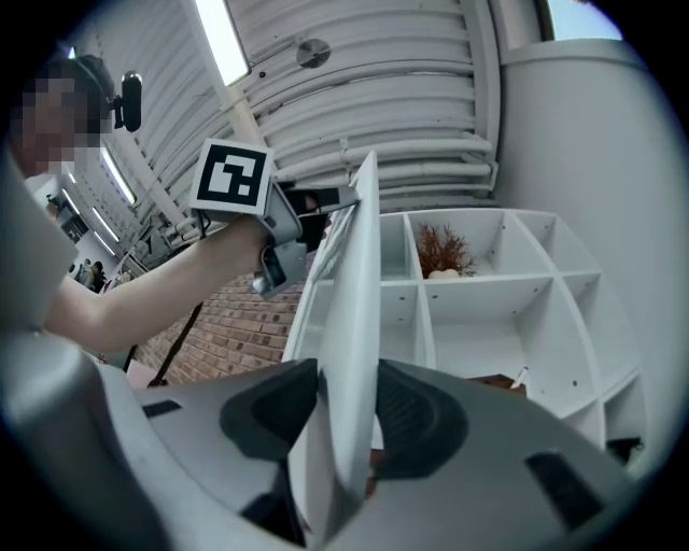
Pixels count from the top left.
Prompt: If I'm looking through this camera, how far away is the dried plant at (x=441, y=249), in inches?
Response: 18.3 in, roughly.

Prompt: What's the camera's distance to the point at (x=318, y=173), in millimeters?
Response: About 1336 mm from the camera.

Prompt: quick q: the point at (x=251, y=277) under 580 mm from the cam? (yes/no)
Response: No

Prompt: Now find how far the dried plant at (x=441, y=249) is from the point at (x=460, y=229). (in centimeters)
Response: That's roughly 18.2 cm.

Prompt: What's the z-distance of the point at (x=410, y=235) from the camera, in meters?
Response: About 0.458 m from the camera.

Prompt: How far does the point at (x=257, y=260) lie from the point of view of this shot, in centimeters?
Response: It's roughly 16.4 cm from the lens.

